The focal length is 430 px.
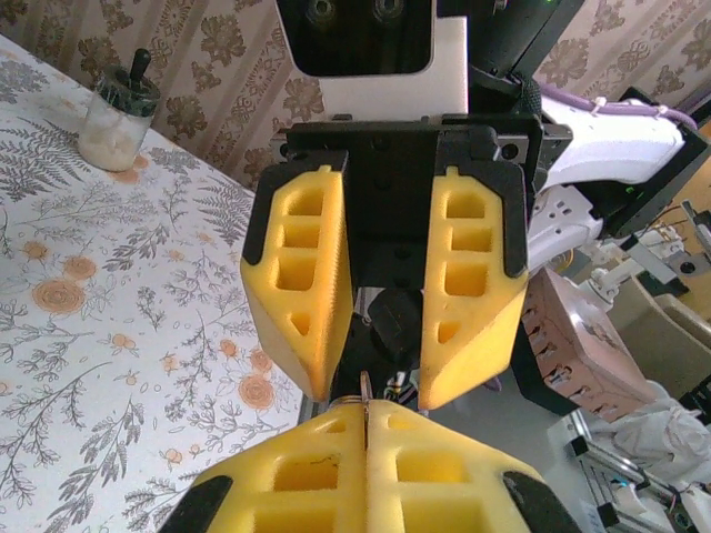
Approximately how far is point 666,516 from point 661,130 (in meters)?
0.772

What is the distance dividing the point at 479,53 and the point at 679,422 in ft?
4.600

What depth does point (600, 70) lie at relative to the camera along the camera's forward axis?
2.067ft

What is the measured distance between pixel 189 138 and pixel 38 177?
28.4 centimetres

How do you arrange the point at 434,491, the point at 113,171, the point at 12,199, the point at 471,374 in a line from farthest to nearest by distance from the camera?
the point at 113,171
the point at 12,199
the point at 471,374
the point at 434,491

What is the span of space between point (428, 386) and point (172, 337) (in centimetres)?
39.1

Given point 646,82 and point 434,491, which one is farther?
point 646,82

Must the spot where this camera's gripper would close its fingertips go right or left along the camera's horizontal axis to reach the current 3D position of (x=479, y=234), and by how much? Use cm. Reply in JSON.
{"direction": "right", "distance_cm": 3.1}

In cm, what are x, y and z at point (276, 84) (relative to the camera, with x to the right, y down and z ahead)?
(-12.7, -27.9, 65.9)

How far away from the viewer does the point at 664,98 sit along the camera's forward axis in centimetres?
64.7

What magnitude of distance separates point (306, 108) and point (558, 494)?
2.302ft

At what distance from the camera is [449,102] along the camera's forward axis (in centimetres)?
15.2

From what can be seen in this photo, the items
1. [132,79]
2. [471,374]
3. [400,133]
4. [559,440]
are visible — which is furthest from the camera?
[559,440]

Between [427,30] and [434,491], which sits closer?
[434,491]

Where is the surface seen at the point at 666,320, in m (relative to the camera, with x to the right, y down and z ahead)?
(2.052, 0.356, 2.866)

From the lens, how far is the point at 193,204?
58.9 cm

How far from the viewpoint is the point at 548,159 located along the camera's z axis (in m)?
0.279

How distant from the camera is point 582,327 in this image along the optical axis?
2.386 feet

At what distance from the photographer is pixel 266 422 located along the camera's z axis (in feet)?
1.404

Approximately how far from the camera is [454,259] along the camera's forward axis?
11.2 centimetres

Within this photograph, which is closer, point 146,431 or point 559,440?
point 146,431

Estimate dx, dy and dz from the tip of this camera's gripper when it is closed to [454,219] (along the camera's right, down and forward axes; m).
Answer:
(0.025, -0.048, 0.026)

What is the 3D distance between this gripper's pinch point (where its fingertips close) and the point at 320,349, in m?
0.021

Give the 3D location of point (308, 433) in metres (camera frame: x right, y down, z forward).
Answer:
(-0.009, 0.030, 0.077)

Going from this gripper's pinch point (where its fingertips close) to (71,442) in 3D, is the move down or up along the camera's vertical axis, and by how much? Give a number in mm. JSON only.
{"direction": "down", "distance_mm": 96}

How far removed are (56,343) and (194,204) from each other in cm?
27.8

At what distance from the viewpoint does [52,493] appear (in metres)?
0.291
